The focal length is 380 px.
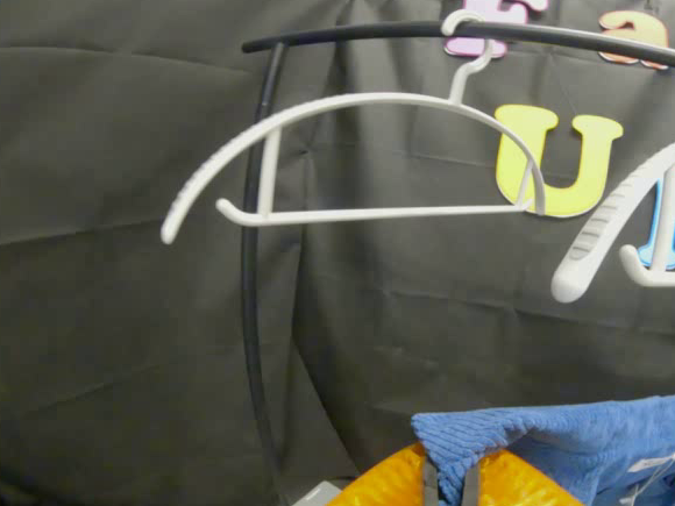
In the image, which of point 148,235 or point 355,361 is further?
point 355,361

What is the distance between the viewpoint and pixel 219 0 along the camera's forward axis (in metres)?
0.71

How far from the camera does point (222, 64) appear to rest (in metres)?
0.78

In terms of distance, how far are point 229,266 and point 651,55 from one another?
90.6cm

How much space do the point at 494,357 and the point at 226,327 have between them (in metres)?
0.67

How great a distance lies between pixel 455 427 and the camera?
11.7 cm

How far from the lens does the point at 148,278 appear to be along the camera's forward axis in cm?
74.1

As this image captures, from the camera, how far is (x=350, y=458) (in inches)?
43.99

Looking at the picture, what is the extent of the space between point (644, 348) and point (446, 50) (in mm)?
1059

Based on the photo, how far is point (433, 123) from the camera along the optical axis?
35.19 inches

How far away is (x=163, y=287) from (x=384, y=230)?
0.56m

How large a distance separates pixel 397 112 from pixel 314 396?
982 mm

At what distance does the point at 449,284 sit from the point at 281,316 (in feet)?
1.59

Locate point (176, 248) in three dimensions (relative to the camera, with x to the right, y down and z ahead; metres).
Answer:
(-0.370, -0.010, 0.787)

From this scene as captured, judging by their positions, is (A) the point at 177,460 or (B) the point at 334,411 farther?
(B) the point at 334,411

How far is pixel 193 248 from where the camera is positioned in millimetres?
821

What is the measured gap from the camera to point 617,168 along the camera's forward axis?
2.368 ft

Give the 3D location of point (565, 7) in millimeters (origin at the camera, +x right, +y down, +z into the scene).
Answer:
(610, -864, 728)

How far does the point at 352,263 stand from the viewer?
3.197ft

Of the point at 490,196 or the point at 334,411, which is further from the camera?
the point at 334,411

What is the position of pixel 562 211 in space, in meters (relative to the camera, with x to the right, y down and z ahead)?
(0.529, -0.115, 0.760)
